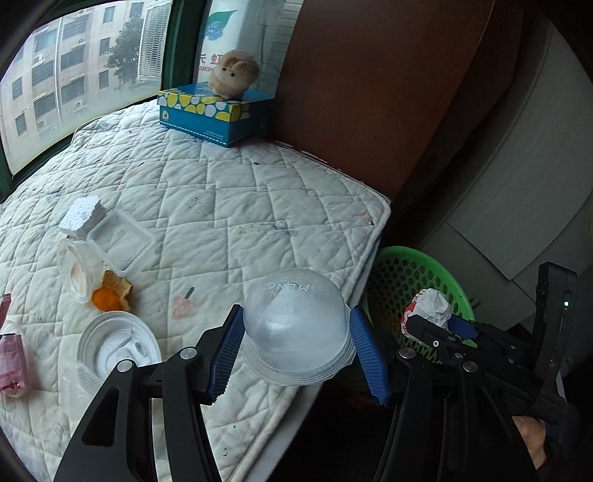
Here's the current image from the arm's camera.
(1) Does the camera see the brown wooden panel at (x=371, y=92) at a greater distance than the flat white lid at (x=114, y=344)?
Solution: Yes.
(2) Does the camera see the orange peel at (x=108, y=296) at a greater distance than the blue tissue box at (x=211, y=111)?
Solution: No.
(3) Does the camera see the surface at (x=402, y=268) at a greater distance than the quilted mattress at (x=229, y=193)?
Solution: Yes.
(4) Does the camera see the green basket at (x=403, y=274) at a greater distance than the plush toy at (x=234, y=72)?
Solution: Yes.
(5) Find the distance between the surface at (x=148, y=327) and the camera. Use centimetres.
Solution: It's roughly 17.7 cm from the lens.
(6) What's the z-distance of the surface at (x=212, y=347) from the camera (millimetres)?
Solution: Close to 79 mm.
